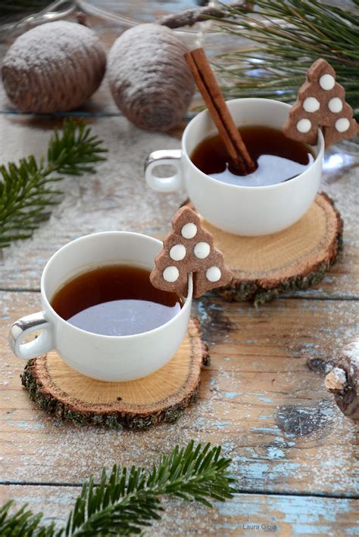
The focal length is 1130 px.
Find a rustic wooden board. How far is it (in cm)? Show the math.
Position in the image: (280, 255)
Opposite edges: (215, 290), (342, 228)
Apparent span = sqrt((342 - 215)^2 + (290 - 228)^2) = 141 px
Physical span ≈ 9.6 cm
Distance from the camera = focal length * physical span / apparent span = 1130 * 9.6 / 141 = 76.9 cm
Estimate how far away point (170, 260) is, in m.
0.66
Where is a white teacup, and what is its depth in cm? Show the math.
Position in the image: (91, 343)
Opposite edges: (42, 274), (167, 361)
Apparent span = sqrt((167 - 42)^2 + (361 - 274)^2) = 152 px
Physical span ≈ 8.9 cm
Distance from the camera = focal length * physical span / apparent span = 1130 * 8.9 / 152 = 66.2 cm
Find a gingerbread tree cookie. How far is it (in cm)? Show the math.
Position in the image: (189, 258)
Opposite edges: (181, 208), (195, 296)
Apparent span = sqrt((195 - 181)^2 + (296 - 208)^2) = 89 px
Physical span ≈ 5.2 cm
Distance from the camera = focal length * physical span / apparent span = 1130 * 5.2 / 89 = 66.0 cm
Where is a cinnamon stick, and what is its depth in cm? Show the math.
Position in the image: (220, 110)
Opposite edges: (192, 51), (247, 172)
Apparent span = sqrt((247 - 192)^2 + (172 - 51)^2) = 133 px
Physical span ≈ 9.0 cm
Distance from the camera = focal length * physical span / apparent span = 1130 * 9.0 / 133 = 76.5 cm
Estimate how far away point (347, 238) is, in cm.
80.2
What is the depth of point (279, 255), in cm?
76.6
